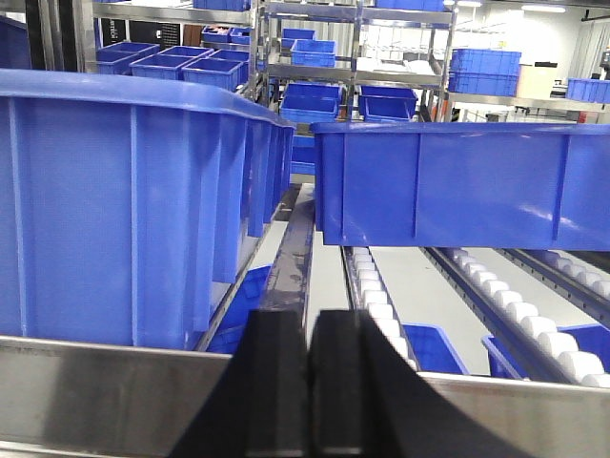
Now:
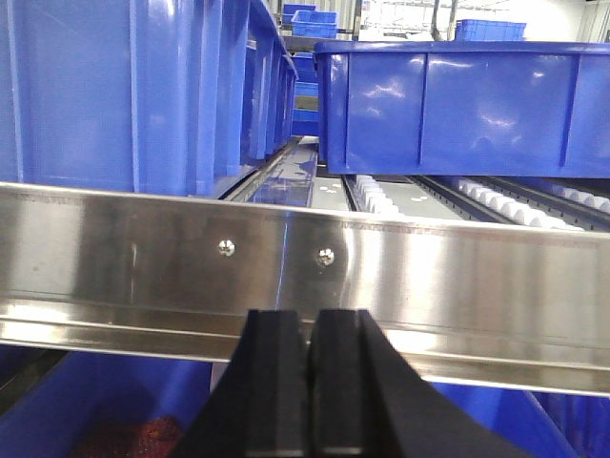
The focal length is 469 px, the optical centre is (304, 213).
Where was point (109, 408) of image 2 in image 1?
out of view
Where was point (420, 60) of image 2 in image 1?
[413, 140]
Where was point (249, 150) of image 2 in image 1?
[247, 230]
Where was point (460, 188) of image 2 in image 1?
[455, 259]
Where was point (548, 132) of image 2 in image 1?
[540, 206]
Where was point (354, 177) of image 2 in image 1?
[350, 248]
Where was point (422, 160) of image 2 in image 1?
[417, 233]
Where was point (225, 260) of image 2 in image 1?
hidden
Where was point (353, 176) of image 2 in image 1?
[350, 248]
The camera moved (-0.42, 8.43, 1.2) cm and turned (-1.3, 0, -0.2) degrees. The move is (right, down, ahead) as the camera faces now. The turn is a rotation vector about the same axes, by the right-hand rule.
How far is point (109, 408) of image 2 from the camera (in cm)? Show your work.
In image 1: out of view, so can't triangulate
Depth ≈ 81.6 cm
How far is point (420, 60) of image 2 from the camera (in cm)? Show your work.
In image 1: (413, 140)
Lens distortion: small
With the camera's turn undone = (413, 140) rotated by (1.3, 0, 0.2) degrees = (414, 129)
Parallax in y = 129 − 60 = 69 px
Pixels from centre = 129 − 213 = -84 px
Depth = (focal length × move down − pixels from centre × move ahead) ÷ parallax = (469 × 8.43 − (-84) × 1.2) ÷ 69 = (3953.67 − (-100.8)) ÷ 69 = 4054.47 ÷ 69 = 58.8 cm
